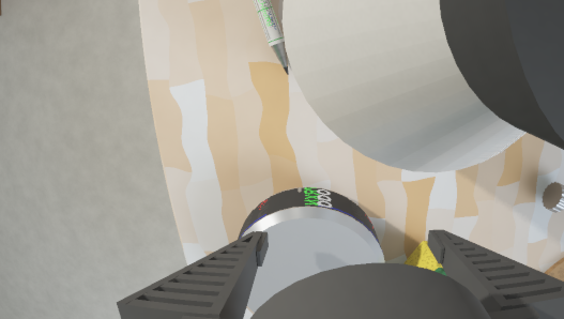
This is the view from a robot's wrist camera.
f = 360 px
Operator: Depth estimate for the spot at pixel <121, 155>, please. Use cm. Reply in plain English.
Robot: In this image, the depth of the spot at pixel <121, 155> is roughly 110.9 cm.
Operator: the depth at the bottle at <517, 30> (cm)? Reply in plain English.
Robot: Along the camera's viewing axis, the bottle at <517, 30> is 2.0 cm out.
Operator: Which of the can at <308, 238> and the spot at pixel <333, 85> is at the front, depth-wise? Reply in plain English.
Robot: Measured from the camera, the closer of the can at <308, 238> and the spot at pixel <333, 85> is the spot at pixel <333, 85>.
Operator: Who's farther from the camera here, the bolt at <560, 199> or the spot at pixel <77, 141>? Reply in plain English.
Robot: Measured from the camera, the farther of the bolt at <560, 199> and the spot at pixel <77, 141> is the spot at pixel <77, 141>.
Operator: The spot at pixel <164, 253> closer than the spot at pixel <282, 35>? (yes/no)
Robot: no
